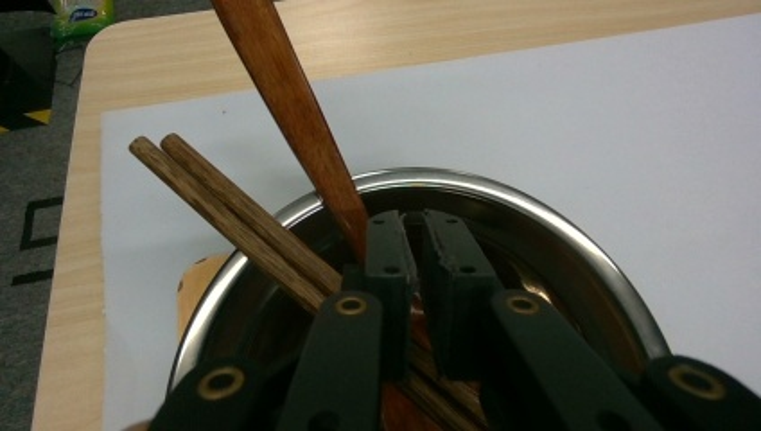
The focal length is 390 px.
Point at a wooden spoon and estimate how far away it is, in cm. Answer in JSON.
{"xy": [250, 17], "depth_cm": 9.7}
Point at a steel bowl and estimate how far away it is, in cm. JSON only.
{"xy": [535, 264], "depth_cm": 12.8}
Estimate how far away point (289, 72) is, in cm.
9.9
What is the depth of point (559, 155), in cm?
19.2
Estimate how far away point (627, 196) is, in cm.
18.3
